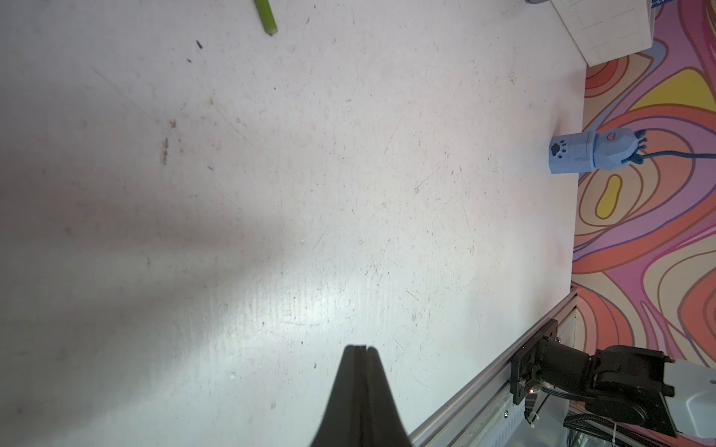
| 3D distance between the point at <412, 260> and the point at <259, 171> | 13.6 centimeters. |
| farther-by the point at <363, 268> vs the point at <259, 171> | 4.8 centimeters. |
| depth separation the point at <129, 143> to the point at <459, 341> | 17.1 centimeters. |
| direct distance the point at <296, 46>–the point at <459, 341> | 28.4 centimeters. |
| the point at <296, 46> range from camera | 13.4 centimeters. |
| depth of the point at <107, 422> | 9.7 centimeters. |
